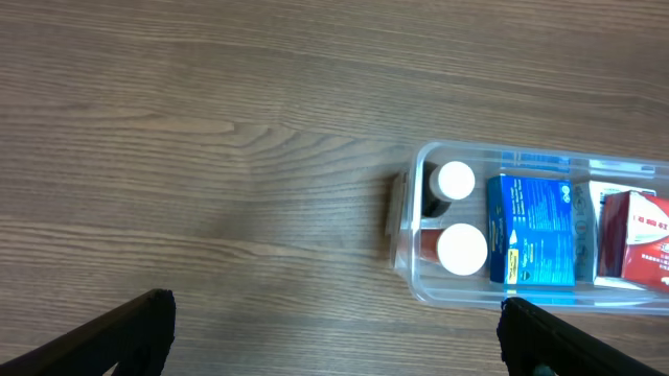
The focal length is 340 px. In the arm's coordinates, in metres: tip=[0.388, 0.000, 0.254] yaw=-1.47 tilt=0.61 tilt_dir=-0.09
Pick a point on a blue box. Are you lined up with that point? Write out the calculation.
Blue box: pixel (530, 226)
Going straight down, the gripper lands at: (301, 257)
Error right in the picture: about 0.232 m
Error up in the picture: about 0.035 m
Picture right, in the arm's axes = (cos(yaw), sin(yaw)) = (cos(-1.47), sin(-1.47)) = (0.101, -0.995)
Picture up, in the arm's axes = (-sin(yaw), cos(yaw)) = (0.995, 0.101)
Move = error right * picture right + error up * picture up = 0.232 * (0.101, -0.995) + 0.035 * (0.995, 0.101) = (0.058, -0.227) m
New position = tip + move = (0.388, 0.000) + (0.058, -0.227) = (0.446, -0.227) m
Length of the move = sqrt(0.058^2 + (-0.227)^2) = 0.234 m
Lined up (within 0.02 m)? 0.234 >= 0.02, so no
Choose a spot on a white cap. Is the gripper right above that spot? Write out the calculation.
White cap: pixel (461, 243)
Going straight down, the gripper lands at: (301, 257)
Error right in the picture: about 0.102 m
Error up in the picture: about 0.017 m
Picture right, in the arm's axes = (cos(yaw), sin(yaw)) = (cos(-1.47), sin(-1.47)) = (0.101, -0.995)
Picture up, in the arm's axes = (-sin(yaw), cos(yaw)) = (0.995, 0.101)
Move = error right * picture right + error up * picture up = 0.102 * (0.101, -0.995) + 0.017 * (0.995, 0.101) = (0.027, -0.100) m
New position = tip + move = (0.388, 0.000) + (0.027, -0.100) = (0.415, -0.100) m
Length of the move = sqrt(0.027^2 + (-0.100)^2) = 0.104 m
Lined up (within 0.02 m)? 0.104 >= 0.02, so no
